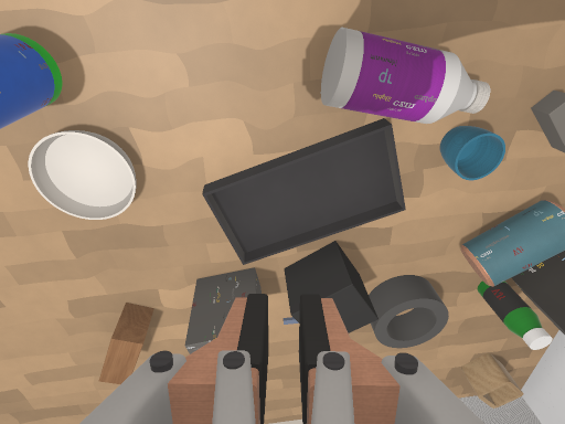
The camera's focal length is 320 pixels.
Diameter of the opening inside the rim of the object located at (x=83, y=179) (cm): 10
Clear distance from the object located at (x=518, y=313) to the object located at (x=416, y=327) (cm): 7
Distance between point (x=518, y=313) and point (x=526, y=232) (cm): 13
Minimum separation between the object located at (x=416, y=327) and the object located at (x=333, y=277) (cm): 4
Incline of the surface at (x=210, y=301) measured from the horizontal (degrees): 90
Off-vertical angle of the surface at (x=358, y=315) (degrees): 90
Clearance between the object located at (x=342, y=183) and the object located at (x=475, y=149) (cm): 5
